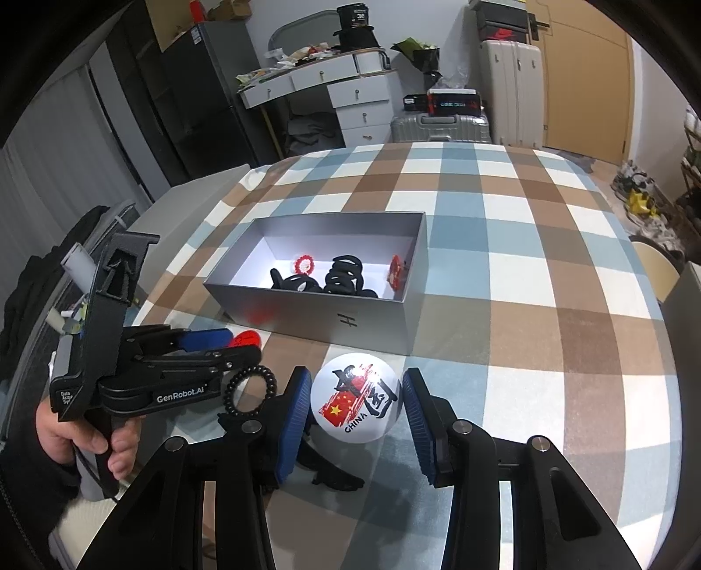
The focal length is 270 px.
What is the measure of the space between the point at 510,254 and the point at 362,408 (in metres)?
0.22

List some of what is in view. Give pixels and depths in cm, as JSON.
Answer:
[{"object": "checked tablecloth", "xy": [526, 263], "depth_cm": 22.6}]

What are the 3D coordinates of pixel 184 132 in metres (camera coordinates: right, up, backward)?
(-1.425, 1.407, -1.525)

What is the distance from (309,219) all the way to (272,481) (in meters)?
0.23

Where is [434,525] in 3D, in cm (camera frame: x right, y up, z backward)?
(4.6, -13.4, -11.8)

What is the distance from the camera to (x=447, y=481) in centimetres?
6.3

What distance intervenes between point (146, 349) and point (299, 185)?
1.263 feet

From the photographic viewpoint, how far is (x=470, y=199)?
1.018 ft

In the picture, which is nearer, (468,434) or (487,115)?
(468,434)

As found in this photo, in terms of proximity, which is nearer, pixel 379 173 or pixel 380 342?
pixel 380 342

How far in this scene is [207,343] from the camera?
220 mm

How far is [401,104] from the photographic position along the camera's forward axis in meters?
1.28

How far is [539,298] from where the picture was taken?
0.20 meters

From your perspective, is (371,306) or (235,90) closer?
(371,306)

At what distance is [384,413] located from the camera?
0.369 ft

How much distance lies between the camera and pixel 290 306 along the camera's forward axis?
19.3cm

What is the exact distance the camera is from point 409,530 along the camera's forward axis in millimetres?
119

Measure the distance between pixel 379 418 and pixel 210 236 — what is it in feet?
1.44
